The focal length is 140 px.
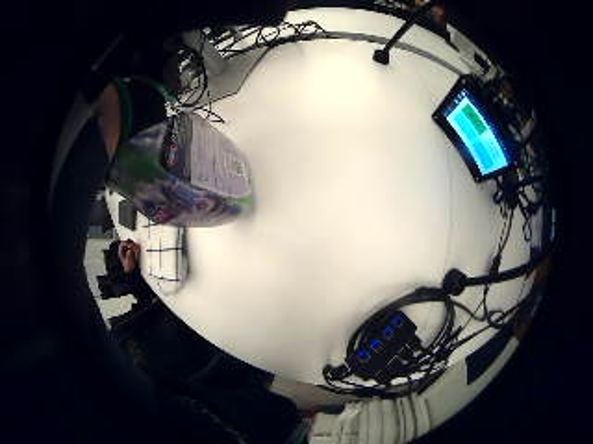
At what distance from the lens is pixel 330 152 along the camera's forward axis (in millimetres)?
167

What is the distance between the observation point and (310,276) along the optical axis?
0.163m

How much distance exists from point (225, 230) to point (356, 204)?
18.9 centimetres

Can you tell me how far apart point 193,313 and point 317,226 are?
327 mm

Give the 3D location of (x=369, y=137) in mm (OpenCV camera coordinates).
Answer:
(89, -99, 156)

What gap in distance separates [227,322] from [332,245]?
233 millimetres

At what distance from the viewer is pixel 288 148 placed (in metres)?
0.180

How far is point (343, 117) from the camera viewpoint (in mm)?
166

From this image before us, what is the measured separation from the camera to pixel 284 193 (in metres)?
0.178

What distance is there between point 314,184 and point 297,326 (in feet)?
0.640

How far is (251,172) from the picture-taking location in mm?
191

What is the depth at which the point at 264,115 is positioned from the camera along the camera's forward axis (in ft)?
0.644

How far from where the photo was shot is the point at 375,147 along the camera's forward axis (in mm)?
154

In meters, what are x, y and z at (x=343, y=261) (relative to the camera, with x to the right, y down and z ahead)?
(0.050, 0.056, 0.155)

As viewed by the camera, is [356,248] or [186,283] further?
[186,283]

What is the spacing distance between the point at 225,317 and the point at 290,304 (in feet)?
0.448

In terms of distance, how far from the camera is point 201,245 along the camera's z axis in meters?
0.210

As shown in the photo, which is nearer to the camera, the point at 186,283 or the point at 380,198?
the point at 380,198

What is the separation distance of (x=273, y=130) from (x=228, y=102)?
0.157 metres

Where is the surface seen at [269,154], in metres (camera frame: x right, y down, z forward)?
(-0.044, -0.085, 0.187)
